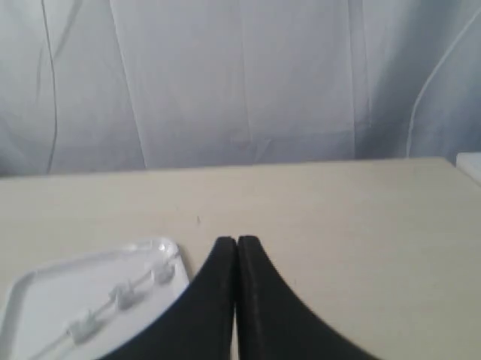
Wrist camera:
From where the picture was taken, the tray at [49, 296] is about 42.8 cm away.
Compared with the fingertips, the tray at [49, 296] sits off to the side by 21.4 cm left.
